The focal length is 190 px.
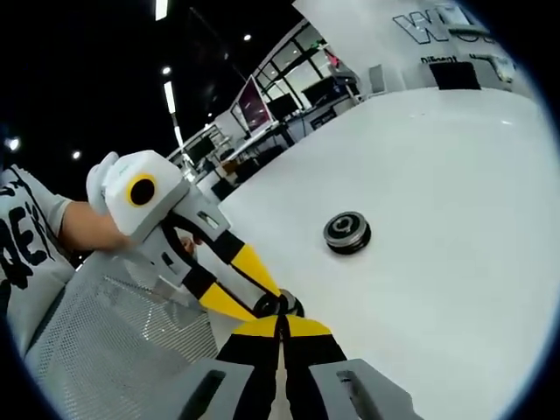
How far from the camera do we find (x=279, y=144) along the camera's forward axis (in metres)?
2.138

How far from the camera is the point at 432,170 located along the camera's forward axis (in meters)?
0.164

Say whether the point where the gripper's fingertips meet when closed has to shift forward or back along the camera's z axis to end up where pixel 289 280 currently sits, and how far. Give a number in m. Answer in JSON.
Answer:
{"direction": "forward", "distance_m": 0.049}

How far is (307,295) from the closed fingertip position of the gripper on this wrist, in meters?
0.030

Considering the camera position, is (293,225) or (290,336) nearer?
(290,336)

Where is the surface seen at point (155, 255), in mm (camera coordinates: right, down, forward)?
(-108, 27, 131)

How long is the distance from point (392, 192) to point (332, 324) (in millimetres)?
156

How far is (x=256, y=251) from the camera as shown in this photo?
0.803ft

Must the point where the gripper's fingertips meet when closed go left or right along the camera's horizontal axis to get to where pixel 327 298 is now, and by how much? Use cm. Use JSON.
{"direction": "right", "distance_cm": 3.3}

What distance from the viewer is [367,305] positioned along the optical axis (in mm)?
112

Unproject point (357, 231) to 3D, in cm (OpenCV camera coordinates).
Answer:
(6.3, 0.7, 14.5)

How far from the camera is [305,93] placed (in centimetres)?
263.1

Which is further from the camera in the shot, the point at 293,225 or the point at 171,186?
the point at 293,225

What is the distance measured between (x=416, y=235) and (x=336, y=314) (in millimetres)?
93

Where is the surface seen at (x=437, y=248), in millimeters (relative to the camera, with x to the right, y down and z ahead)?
(121, 19, 106)

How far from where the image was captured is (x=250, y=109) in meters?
0.743

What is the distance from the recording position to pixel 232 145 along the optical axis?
4.375 metres

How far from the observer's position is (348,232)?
0.150 meters

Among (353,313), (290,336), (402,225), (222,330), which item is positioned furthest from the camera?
(222,330)

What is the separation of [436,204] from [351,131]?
1.289ft

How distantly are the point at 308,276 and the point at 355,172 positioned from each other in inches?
7.14

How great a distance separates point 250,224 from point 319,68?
11.727 feet

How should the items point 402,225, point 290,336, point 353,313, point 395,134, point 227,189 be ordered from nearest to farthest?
point 290,336
point 353,313
point 402,225
point 395,134
point 227,189

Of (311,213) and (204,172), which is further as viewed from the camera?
(204,172)

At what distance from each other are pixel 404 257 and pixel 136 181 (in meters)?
0.213

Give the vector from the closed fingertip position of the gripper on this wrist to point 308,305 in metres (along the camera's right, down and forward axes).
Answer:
(0.018, 0.006, 0.015)

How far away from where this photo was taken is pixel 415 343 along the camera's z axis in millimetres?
71
